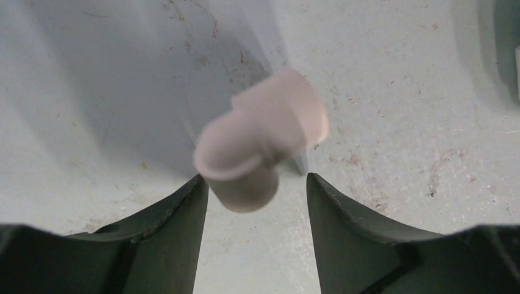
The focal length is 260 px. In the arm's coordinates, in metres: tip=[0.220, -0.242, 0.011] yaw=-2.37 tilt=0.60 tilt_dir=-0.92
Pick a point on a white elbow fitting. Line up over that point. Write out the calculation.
White elbow fitting: pixel (275, 124)
Going straight down, the gripper lands at: (257, 178)
Error right in the picture ≈ 0.007 m
Error up in the picture ≈ 0.035 m
Picture right, in the arm's axes = (cos(yaw), sin(yaw)) = (cos(-2.37), sin(-2.37)) = (-0.717, -0.697)
Picture up, in the arm's axes = (-sin(yaw), cos(yaw)) = (0.697, -0.717)
Move = error right × picture right + error up × picture up = 0.007 × (-0.717, -0.697) + 0.035 × (0.697, -0.717) = (0.019, -0.030) m
Target = tip + move = (0.220, -0.242) + (0.019, -0.030) = (0.239, -0.272) m
Distance to move = √(0.019² + (-0.030)²) = 0.036 m
Lined up before moving (within 0.02 m)? 0.036 ≥ 0.02, so no
